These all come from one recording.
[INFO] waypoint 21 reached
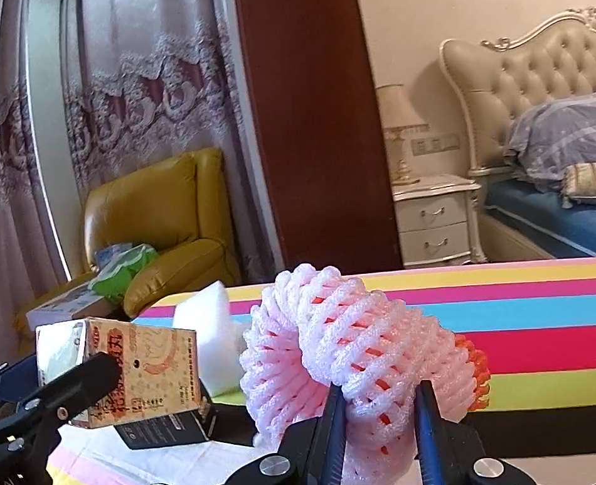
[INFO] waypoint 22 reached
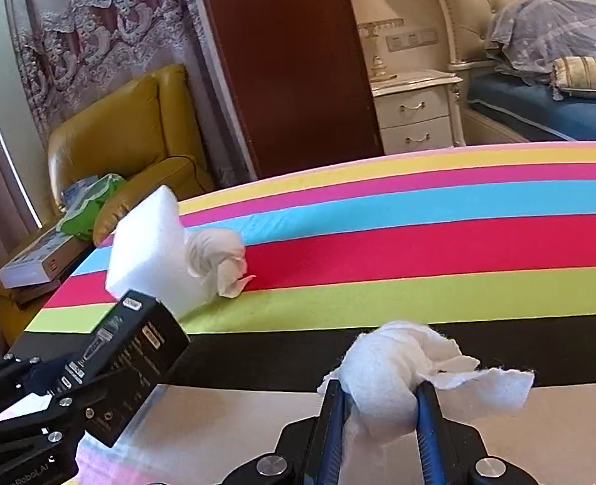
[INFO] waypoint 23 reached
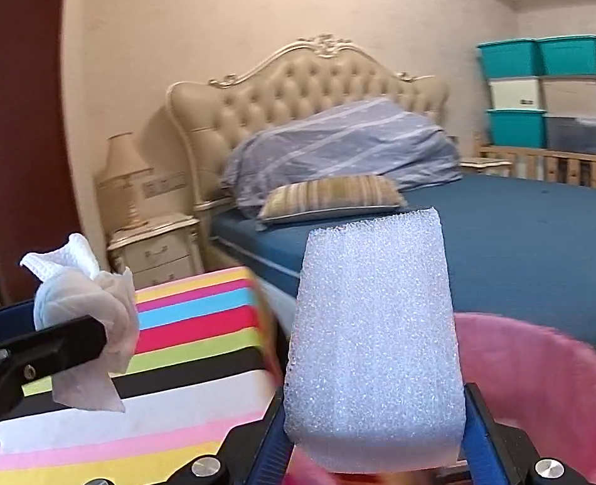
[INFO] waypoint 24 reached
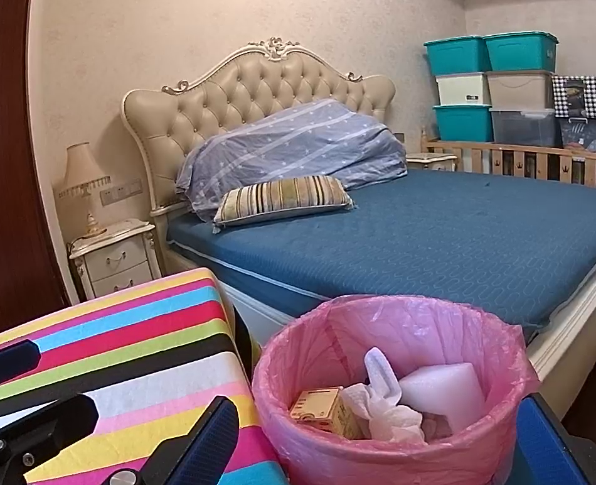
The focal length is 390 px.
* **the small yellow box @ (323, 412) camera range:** 1.1 feet.
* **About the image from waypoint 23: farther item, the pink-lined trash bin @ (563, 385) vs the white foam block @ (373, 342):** The pink-lined trash bin.
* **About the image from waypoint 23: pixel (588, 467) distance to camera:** 0.5 feet.
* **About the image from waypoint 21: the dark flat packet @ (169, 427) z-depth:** 0.9 feet.
